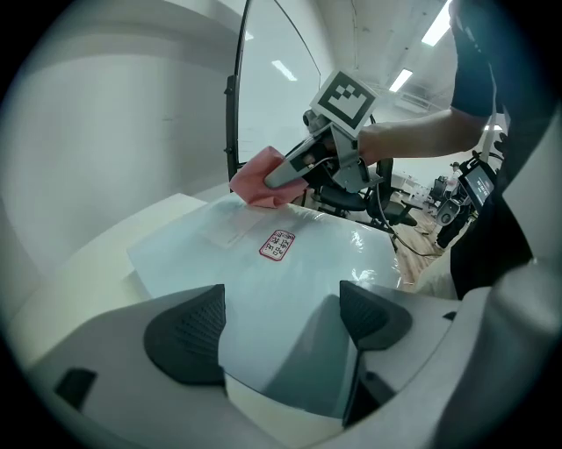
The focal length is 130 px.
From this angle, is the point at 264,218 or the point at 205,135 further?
the point at 205,135

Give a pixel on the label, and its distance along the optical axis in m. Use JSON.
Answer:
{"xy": [277, 245], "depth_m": 0.163}

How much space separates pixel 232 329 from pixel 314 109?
0.753ft

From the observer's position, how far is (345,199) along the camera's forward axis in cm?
141.0

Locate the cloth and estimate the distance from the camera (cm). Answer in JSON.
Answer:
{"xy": [256, 181], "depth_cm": 21.1}

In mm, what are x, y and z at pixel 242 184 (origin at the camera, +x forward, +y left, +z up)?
(215, 68, 63)

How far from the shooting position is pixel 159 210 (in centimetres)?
30.4

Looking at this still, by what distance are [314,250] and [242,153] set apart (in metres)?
0.487

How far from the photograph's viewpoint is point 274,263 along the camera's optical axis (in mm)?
138

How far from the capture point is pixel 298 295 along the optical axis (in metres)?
0.110

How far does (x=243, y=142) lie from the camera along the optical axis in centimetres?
46.3

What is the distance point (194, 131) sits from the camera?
506 millimetres

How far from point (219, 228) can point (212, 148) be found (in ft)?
2.294

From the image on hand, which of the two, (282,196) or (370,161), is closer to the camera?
(370,161)

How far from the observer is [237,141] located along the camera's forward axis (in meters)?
0.433

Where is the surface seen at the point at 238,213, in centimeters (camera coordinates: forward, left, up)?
(21.8, 7.5, 1.4)

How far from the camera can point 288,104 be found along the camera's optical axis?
2.119 ft

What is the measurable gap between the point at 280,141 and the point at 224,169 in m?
0.394
